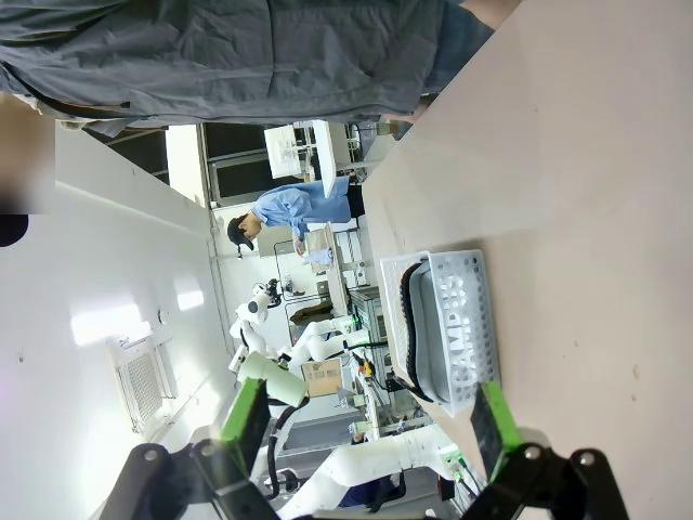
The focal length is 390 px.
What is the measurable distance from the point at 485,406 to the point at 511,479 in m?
0.039

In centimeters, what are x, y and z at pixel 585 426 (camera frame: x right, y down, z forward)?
(21.5, 14.4, 28.8)

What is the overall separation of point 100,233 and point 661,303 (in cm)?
289.8

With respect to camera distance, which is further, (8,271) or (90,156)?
(90,156)

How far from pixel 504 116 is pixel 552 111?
0.262ft

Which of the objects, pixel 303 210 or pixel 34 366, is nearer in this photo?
pixel 34 366

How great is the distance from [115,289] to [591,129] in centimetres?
289.5

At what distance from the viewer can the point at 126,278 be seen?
2654 millimetres

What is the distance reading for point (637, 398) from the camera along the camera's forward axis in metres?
0.222

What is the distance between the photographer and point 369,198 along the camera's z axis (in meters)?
1.075

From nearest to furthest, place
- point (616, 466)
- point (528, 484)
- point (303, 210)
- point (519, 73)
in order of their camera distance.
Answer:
point (528, 484) → point (616, 466) → point (519, 73) → point (303, 210)

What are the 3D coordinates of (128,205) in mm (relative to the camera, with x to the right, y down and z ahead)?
(-1774, -504, 2808)

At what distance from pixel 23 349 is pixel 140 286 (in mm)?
1459

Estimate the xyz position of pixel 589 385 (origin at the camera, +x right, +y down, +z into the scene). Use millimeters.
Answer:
(209, 101, 283)

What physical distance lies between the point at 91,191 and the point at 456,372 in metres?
2.704

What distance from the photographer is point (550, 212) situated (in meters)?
0.311

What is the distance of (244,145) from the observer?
492.4 centimetres

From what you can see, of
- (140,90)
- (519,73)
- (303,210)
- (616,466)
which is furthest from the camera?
(303,210)

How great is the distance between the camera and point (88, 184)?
2.227m

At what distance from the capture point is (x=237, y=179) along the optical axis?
5.036m

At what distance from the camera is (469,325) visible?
0.458m

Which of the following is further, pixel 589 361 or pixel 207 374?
pixel 207 374

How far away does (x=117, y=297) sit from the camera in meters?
2.478
